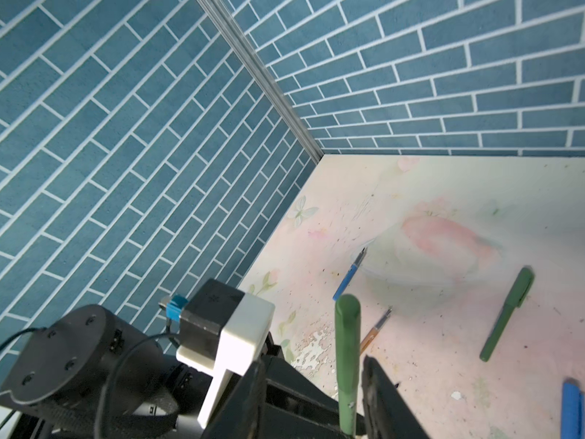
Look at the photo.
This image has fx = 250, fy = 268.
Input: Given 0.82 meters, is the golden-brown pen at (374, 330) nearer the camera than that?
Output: Yes.
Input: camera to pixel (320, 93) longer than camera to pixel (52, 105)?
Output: Yes.
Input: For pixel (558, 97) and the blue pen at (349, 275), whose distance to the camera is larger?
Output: blue pen at (349, 275)
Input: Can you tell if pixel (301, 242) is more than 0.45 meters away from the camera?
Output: Yes.
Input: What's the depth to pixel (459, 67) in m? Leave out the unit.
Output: 0.39
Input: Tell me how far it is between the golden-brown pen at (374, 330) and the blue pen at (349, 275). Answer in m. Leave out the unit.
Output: 0.12
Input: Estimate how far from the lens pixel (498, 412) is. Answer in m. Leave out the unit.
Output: 0.28
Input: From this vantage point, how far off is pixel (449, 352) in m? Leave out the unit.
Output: 0.34
